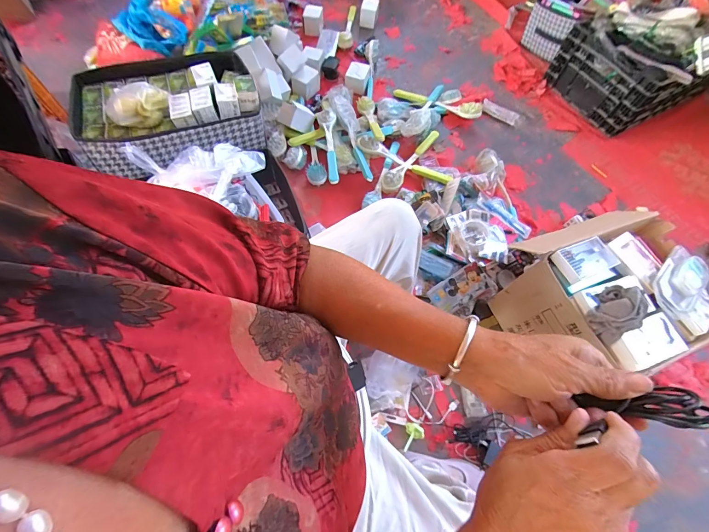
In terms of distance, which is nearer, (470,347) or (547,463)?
(547,463)

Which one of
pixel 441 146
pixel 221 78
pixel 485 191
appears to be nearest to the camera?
pixel 221 78

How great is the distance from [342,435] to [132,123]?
0.827 metres

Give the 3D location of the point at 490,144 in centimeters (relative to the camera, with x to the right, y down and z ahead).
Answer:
(52.9, -47.1, 125.8)

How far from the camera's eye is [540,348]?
0.758ft

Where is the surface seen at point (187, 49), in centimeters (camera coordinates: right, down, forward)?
(-56.1, -72.5, 108.6)

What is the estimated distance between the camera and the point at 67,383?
0.123 meters

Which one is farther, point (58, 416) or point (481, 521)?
point (481, 521)

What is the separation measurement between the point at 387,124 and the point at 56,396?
128.3 centimetres

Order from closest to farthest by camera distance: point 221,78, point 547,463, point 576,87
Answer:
point 547,463
point 221,78
point 576,87

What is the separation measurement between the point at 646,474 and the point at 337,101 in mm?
1258

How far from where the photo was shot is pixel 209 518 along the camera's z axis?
0.503ft

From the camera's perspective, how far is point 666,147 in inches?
50.46

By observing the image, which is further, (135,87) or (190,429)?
(135,87)

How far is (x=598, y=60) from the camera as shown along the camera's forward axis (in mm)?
1234

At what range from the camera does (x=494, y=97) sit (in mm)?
1398

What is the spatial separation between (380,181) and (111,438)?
3.398ft

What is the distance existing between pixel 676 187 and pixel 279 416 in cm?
162.2

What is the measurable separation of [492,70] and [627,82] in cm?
52.0

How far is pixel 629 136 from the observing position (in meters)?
1.307

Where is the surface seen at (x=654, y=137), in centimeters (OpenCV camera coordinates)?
(120.4, -51.3, 130.1)

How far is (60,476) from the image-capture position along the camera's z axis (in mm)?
117

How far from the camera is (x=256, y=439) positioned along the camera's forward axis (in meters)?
0.195
